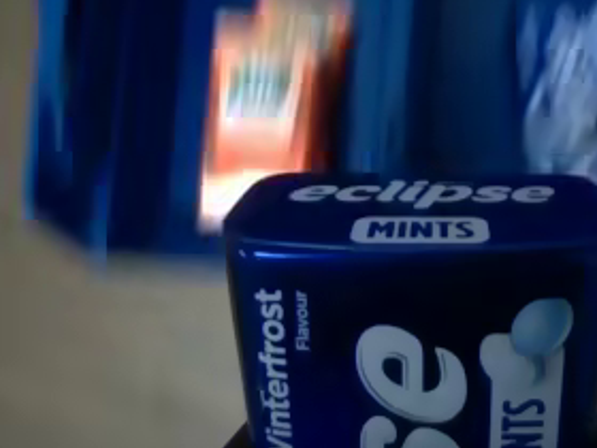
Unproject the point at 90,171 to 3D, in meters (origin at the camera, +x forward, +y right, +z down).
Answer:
(0.231, -0.062, -0.016)

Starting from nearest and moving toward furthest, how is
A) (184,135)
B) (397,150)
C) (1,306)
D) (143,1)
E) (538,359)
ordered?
(538,359) < (397,150) < (143,1) < (184,135) < (1,306)

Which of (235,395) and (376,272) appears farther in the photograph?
(235,395)

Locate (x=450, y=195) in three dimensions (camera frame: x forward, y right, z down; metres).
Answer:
(0.066, 0.015, -0.003)

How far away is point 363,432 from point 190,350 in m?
0.218

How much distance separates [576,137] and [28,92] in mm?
209

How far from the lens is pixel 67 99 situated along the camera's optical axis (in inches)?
8.45

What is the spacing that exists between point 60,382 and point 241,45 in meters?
0.150

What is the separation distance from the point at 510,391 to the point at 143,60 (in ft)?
0.702

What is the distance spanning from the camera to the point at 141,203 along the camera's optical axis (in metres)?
0.251

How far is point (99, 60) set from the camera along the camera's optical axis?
0.744ft

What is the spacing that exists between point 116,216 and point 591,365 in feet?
0.652

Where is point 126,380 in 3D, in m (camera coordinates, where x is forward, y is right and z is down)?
(0.283, -0.062, 0.059)

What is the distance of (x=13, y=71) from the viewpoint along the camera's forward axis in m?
0.294

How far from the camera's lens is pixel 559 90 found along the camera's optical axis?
24.2 cm

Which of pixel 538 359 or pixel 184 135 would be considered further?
pixel 184 135

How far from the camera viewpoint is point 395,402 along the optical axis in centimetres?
6.4

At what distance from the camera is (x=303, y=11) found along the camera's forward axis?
0.715 ft

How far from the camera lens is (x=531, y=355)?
6.0 centimetres

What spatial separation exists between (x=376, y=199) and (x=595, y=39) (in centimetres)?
21.0

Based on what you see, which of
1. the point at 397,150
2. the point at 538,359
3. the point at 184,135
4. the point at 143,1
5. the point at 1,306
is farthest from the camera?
the point at 1,306

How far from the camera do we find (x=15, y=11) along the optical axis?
29.4 cm

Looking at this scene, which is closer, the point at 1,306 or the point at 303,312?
the point at 303,312
